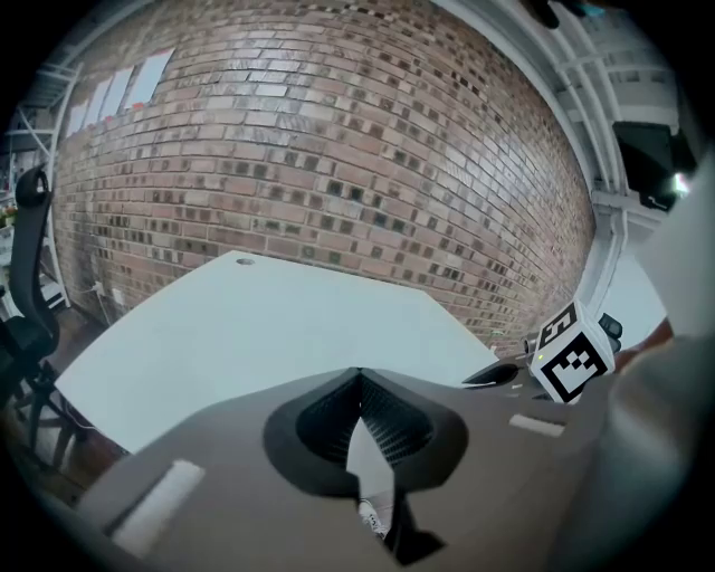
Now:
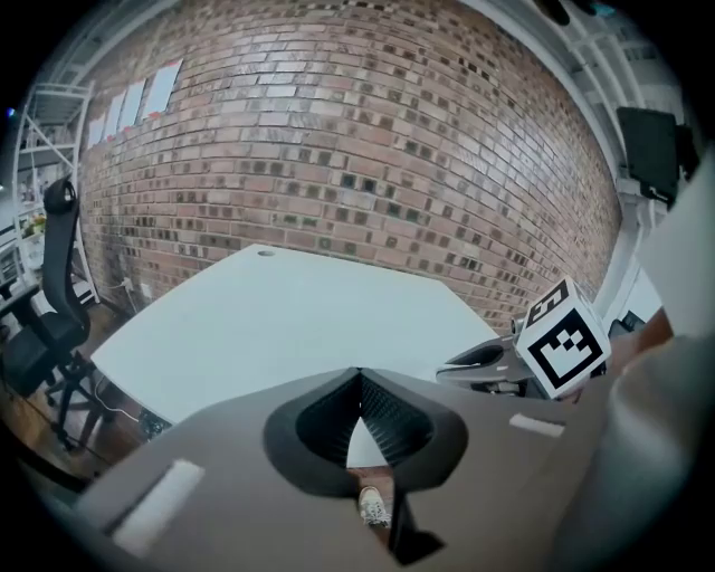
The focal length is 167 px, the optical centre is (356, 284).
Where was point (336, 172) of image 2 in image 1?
[323, 178]
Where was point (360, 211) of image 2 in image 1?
[346, 220]
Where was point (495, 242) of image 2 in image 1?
[477, 253]
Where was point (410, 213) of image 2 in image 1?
[396, 224]
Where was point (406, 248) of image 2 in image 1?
[390, 258]
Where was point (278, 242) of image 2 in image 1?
[259, 250]
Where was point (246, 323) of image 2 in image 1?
[225, 345]
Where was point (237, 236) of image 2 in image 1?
[214, 241]
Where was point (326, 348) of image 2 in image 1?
[317, 371]
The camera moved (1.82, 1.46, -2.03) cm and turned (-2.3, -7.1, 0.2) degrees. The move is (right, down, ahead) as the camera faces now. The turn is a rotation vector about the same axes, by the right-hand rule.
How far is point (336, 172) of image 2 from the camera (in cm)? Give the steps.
Match in image 1: (323, 178)
Lens distortion: too large to triangulate
Depth by eye ≈ 51.6 cm
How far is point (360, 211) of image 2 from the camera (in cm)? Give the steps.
Match in image 1: (346, 220)
Lens distortion: small
Corrected for the turn = (346, 220) rotated by (2.3, 7.1, -0.2) degrees = (366, 212)
Shift in x = 366 − 360 = 6 px, too small to triangulate
Depth by eye ≈ 58.1 cm
